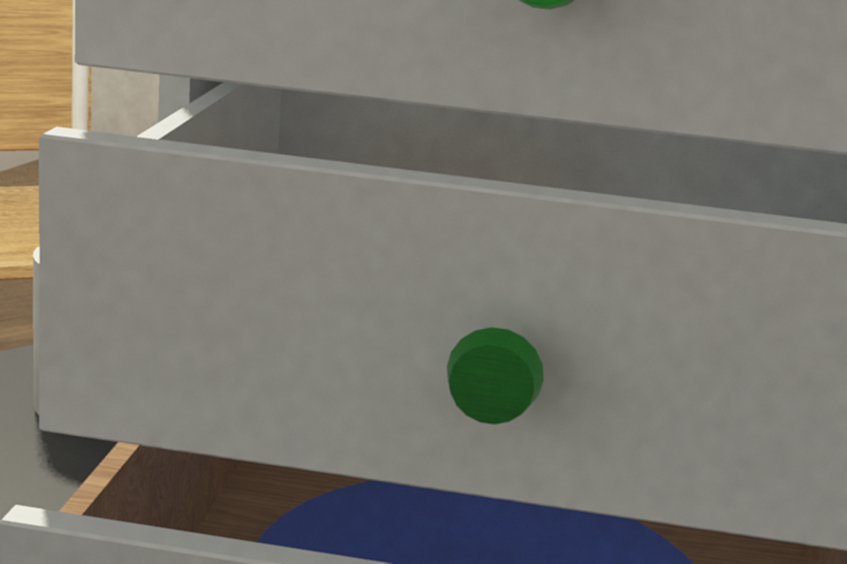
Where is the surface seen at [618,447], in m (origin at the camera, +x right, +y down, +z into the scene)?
(0.058, 0.050, 0.436)

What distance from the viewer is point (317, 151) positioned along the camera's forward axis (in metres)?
0.694

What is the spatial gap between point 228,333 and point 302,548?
0.190 meters

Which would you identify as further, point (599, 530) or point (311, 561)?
point (599, 530)

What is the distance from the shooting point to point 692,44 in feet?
1.387

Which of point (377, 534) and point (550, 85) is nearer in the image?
point (550, 85)

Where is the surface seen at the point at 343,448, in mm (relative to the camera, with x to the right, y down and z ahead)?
(-25, 52, 450)

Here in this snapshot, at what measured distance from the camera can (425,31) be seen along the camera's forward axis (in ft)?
1.423

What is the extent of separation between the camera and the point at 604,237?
0.416 meters

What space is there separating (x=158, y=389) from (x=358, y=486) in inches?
8.71

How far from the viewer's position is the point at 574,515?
0.656 m

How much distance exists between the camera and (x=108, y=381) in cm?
45.6

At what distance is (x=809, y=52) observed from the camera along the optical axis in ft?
1.372

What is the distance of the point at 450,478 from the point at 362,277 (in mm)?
69

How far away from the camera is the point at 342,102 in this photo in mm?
684

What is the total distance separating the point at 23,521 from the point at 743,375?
0.724ft

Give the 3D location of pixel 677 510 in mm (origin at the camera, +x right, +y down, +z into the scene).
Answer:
(77, 69, 439)

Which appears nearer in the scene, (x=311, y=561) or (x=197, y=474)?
(x=311, y=561)

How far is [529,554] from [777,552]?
120 mm

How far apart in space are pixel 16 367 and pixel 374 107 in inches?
11.34

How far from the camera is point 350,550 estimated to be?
619 mm
